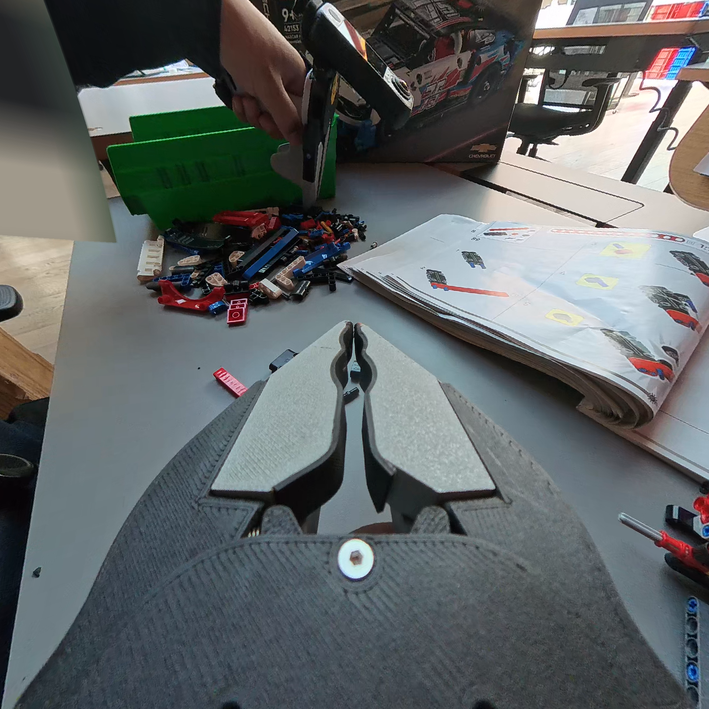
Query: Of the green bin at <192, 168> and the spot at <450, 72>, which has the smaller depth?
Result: green bin at <192, 168>
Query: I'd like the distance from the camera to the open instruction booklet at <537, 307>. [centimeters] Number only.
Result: 23.4
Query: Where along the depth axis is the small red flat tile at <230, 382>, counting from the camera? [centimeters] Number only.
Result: 22.1
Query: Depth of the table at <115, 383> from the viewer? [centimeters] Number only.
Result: 23.3
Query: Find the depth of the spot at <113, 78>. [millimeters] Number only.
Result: 275
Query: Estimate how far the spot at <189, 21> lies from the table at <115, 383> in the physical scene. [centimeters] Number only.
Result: 30.6
